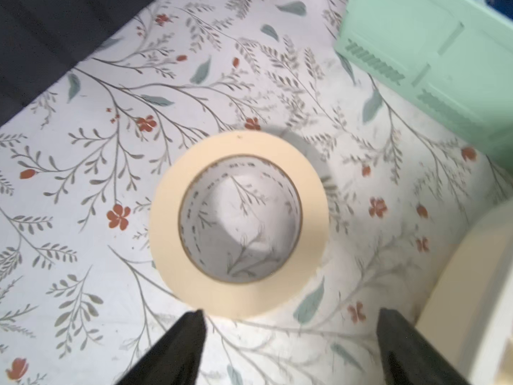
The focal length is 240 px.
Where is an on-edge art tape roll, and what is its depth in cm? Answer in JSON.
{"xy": [239, 228], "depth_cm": 19.0}
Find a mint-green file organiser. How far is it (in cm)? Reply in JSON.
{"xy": [499, 85], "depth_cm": 17.5}
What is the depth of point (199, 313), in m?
0.09
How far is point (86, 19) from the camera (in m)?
0.24
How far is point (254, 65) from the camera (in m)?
0.23
